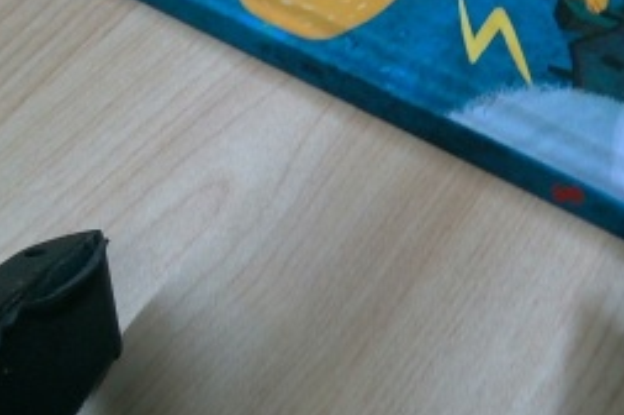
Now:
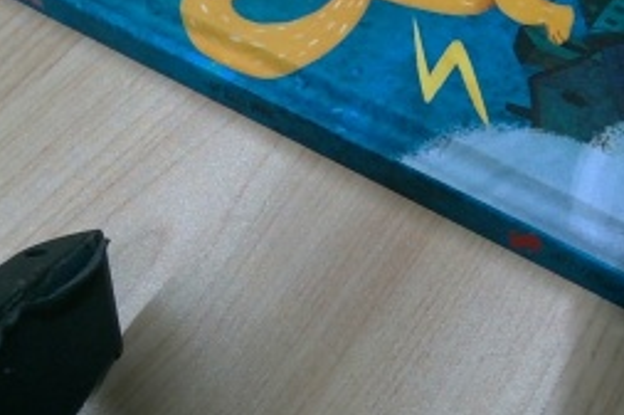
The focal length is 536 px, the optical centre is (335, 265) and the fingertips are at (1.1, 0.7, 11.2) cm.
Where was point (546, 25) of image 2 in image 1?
out of view
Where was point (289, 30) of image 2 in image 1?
out of view
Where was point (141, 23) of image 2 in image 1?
out of view
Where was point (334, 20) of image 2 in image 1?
out of view
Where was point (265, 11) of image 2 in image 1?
out of view
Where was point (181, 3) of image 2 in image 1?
out of view
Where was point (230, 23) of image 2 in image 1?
out of view
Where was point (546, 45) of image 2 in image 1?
[585, 14]
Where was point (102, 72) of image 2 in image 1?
[160, 35]
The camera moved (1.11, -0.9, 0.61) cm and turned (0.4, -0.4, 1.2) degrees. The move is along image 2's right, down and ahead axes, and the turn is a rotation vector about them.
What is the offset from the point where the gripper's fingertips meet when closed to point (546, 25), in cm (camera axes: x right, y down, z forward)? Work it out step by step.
In image 1: out of view, so can't triangulate
Depth by eye ≈ 12.0 cm
Right of the camera = (x - centre x) · depth / focal length = (546 - 335) · 12.0 / 536 = 4.7 cm
Down from the camera = (y - centre y) · depth / focal length = (25 - 265) · 12.0 / 536 = -5.4 cm
From the fingertips = (right, down, depth) - fingertips = (4.7, -5.4, 12.0) - (1.1, 0.7, 11.2) = (3.6, -6.1, 0.8) cm
If I closed now, would that point be between the fingertips? no
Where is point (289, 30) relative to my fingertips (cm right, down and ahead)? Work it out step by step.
In image 1: out of view, so can't triangulate
Depth by eye ≈ 11.8 cm
Right of the camera = (x - centre x) · depth / focal length = (289 - 335) · 11.8 / 536 = -1.0 cm
Down from the camera = (y - centre y) · depth / focal length = (30 - 265) · 11.8 / 536 = -5.2 cm
From the fingertips = (right, down, depth) - fingertips = (-1.0, -5.2, 11.8) - (1.1, 0.7, 11.2) = (-2.1, -5.9, 0.6) cm
If I closed now, would that point be between the fingertips? no
